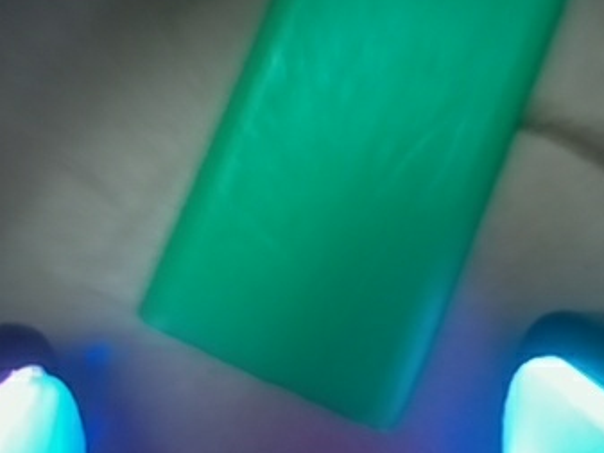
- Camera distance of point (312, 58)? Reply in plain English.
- The distance from the camera to point (312, 58) is 3.4 inches.
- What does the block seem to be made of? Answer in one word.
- Plastic
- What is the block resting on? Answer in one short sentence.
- The block is resting on a greyish surface.
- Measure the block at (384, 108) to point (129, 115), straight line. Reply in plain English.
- Between the block at (384, 108) and point (129, 115), the distance is 1.5 inches.
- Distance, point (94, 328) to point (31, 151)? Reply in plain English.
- Straight-line distance, point (94, 328) to point (31, 151): 1.2 inches.
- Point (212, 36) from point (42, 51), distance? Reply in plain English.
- In the real scene, point (212, 36) and point (42, 51) are separated by 1.1 inches, point to point.
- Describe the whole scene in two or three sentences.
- A smooth green block lies at a slant on a greyish surface, running out of view at the top of the photo. Two brightly glowing cyan-white gripper fingertips show in the bottom corners, casting blue and purple light nearby. The picture is rather blurry.
